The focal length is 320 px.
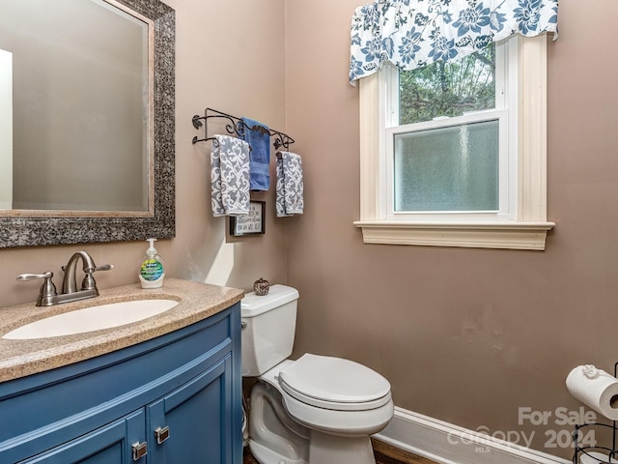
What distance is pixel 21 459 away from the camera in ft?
1.80

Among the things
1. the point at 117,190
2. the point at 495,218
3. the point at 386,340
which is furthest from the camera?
the point at 386,340

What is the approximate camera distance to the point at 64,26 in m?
1.03

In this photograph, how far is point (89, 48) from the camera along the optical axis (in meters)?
1.10

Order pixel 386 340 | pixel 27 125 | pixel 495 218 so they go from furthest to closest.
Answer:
1. pixel 386 340
2. pixel 495 218
3. pixel 27 125

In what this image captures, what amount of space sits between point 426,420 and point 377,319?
20.7 inches

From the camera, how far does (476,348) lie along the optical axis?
145cm

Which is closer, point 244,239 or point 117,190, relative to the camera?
point 117,190

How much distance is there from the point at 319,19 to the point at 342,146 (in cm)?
76

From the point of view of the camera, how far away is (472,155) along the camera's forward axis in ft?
4.88

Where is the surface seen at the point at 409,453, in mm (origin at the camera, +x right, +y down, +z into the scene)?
(503, 1104, 1570)

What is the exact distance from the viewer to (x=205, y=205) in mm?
1484

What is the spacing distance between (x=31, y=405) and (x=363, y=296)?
4.65 ft

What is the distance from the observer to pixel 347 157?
177cm

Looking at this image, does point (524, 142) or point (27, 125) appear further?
point (524, 142)

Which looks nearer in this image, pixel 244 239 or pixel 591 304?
pixel 591 304

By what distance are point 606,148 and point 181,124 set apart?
169 centimetres

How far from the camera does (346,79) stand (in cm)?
176

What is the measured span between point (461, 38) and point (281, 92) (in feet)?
3.31

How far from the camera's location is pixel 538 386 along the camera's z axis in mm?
1330

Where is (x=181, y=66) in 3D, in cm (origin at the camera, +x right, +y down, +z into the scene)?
(-55, -71, 136)

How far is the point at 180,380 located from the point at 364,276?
44.2 inches

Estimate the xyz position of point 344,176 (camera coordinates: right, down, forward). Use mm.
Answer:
(199, -313, 1780)
